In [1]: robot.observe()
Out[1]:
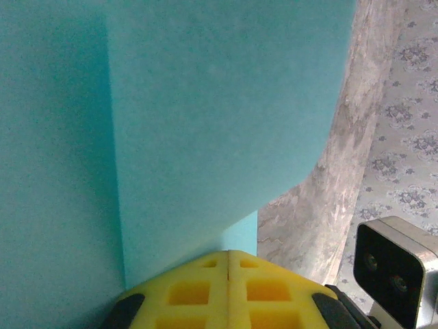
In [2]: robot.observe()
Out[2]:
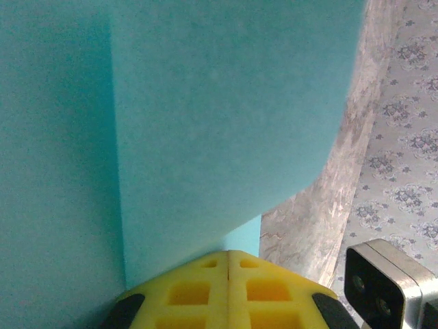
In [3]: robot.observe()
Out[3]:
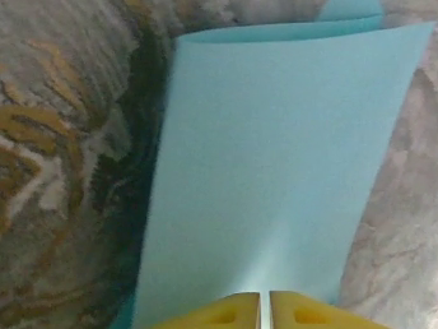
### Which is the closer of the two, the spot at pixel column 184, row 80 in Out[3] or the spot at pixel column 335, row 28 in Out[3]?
spot at pixel column 184, row 80 in Out[3]

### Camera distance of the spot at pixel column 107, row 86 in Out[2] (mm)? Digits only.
47

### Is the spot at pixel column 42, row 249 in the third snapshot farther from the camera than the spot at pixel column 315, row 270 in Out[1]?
no

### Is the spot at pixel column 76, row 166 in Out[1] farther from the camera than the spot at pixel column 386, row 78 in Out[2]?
no

